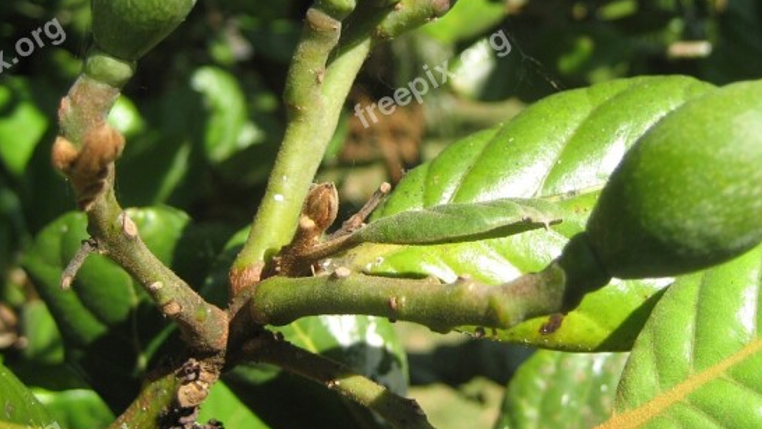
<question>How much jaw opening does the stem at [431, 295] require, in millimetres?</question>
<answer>7 mm</answer>
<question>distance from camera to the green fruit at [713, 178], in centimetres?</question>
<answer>20.1 cm</answer>
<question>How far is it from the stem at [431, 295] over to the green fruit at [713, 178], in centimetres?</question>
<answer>4.7 cm</answer>
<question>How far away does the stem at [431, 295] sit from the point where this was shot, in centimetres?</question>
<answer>22.0 cm</answer>
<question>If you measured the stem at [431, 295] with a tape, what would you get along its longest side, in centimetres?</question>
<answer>5.3 cm</answer>
